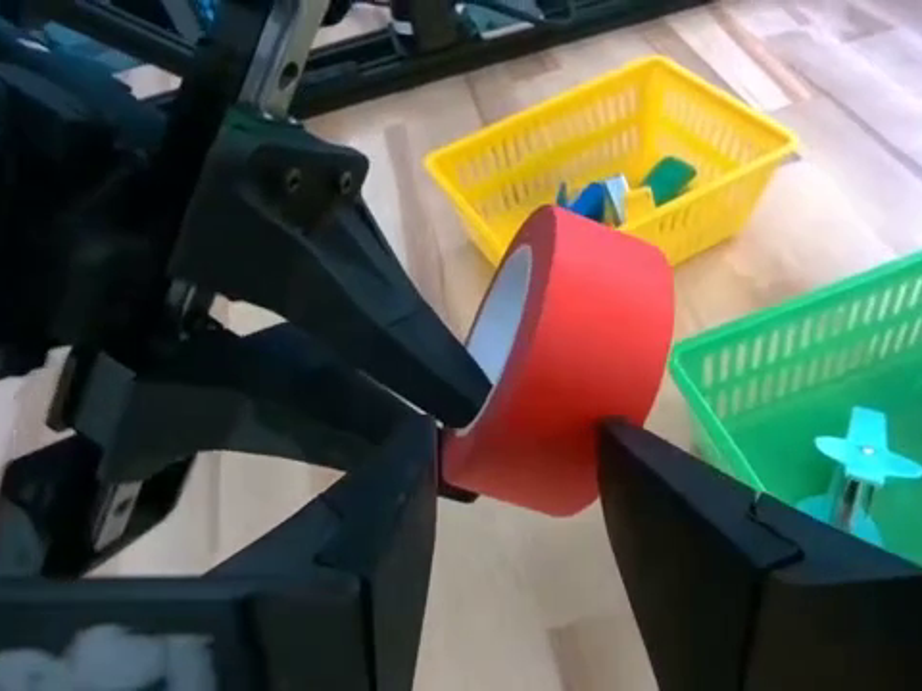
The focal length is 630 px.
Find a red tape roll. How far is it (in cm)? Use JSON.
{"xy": [571, 333], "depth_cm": 10.9}
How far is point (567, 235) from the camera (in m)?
0.12
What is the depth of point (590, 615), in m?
0.23
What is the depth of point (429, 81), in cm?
48.8
